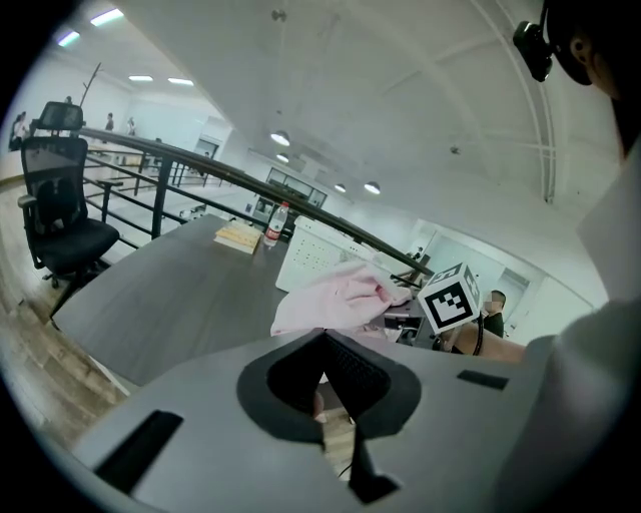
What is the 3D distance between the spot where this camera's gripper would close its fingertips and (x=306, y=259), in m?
0.310

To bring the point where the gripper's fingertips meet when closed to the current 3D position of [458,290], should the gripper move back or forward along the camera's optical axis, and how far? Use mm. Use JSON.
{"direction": "forward", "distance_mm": 40}

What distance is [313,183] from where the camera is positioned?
6100mm

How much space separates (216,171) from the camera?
0.688 metres

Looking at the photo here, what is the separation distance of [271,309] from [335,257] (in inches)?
8.74

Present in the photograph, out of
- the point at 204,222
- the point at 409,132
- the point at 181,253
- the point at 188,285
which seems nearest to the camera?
the point at 188,285

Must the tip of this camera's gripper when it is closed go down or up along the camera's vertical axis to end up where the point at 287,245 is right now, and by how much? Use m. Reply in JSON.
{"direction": "up", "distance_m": 0.103}

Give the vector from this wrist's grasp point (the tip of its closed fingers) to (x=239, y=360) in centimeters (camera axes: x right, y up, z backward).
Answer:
(-4.7, 0.2, 5.1)

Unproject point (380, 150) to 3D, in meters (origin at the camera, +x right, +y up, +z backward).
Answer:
(1.606, 2.859, -3.533)

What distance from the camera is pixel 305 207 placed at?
0.913 metres

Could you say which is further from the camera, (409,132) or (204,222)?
(409,132)

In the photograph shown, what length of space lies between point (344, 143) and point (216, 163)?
4.599m

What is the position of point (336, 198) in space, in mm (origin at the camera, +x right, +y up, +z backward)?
(637, 2466, -6435)

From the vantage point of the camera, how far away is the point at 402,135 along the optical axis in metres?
2.654

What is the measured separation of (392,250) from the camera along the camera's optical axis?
1.237 metres

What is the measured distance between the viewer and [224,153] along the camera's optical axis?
382.8 centimetres

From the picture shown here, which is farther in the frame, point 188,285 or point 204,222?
point 204,222

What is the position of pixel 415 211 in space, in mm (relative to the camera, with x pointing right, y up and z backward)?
(3000, 1374, -4318)

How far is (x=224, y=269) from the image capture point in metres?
0.413

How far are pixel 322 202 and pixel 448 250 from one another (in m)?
5.109

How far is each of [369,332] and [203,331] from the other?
307 millimetres

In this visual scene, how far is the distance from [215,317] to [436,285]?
394 mm

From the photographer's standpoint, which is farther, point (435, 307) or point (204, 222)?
point (204, 222)

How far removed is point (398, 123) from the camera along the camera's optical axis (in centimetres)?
242.5

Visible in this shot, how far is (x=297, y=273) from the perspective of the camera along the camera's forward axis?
1.406 feet

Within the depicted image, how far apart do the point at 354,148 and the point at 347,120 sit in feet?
3.386

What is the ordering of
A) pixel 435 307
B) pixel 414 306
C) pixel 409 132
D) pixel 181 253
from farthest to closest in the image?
pixel 409 132 > pixel 181 253 > pixel 414 306 > pixel 435 307
